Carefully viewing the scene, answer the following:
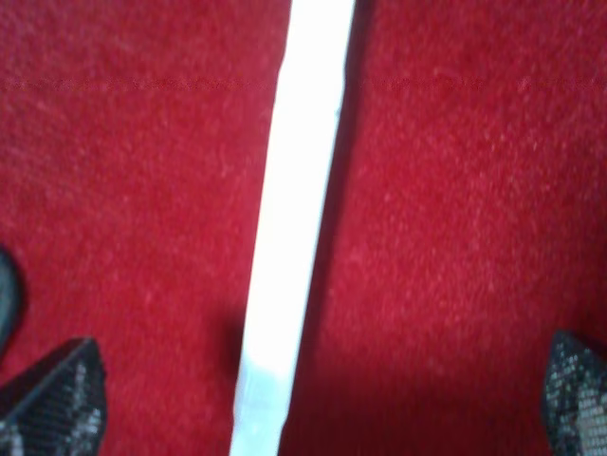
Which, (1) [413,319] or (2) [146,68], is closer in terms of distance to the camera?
(2) [146,68]

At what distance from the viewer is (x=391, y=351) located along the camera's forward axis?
170mm

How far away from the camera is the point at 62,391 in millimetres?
105

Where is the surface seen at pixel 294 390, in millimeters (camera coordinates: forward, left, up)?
(173, 3, -48)

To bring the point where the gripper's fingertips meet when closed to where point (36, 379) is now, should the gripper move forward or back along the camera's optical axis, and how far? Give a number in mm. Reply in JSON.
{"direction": "back", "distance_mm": 20}

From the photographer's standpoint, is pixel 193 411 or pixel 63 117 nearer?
pixel 63 117

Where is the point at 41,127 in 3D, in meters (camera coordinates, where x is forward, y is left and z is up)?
(0.150, 0.068, 0.026)

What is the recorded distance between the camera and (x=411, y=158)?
15.3 cm

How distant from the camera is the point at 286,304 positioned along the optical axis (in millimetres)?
155

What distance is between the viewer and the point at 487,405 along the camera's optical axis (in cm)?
17.5

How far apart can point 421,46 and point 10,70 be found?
0.336 feet

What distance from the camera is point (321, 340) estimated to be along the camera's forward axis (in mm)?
168

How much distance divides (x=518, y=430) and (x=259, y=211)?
0.342 ft

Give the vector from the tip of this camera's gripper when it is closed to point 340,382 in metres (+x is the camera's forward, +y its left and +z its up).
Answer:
(0.052, -0.008, -0.016)

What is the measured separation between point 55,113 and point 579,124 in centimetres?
13.5

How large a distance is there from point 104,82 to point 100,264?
49 millimetres

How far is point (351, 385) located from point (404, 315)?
0.088ft

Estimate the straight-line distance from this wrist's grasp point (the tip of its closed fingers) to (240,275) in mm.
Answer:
50

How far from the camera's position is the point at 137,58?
0.476 ft

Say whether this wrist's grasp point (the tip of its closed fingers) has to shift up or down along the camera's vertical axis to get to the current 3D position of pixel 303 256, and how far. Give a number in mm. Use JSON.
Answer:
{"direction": "up", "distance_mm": 22}

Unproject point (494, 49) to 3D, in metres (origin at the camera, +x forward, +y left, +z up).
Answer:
(0.146, -0.047, 0.045)

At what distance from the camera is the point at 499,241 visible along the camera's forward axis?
0.526ft

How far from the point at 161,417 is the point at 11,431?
9.0 cm

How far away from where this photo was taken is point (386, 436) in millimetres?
178
